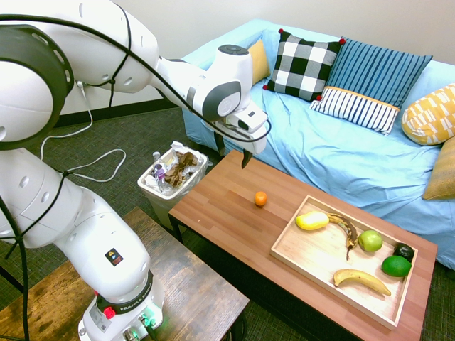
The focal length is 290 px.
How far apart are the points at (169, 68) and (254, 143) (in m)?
0.365
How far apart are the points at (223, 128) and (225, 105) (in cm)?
20.2
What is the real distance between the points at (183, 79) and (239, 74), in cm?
12.3
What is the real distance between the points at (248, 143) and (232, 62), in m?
0.228
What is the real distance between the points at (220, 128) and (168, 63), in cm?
39.0
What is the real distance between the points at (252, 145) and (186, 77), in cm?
24.9
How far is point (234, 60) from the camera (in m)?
0.608
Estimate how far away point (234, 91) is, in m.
0.610
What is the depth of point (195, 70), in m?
0.645
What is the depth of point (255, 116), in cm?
71.6
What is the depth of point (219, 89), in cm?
59.4
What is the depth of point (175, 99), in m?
0.645
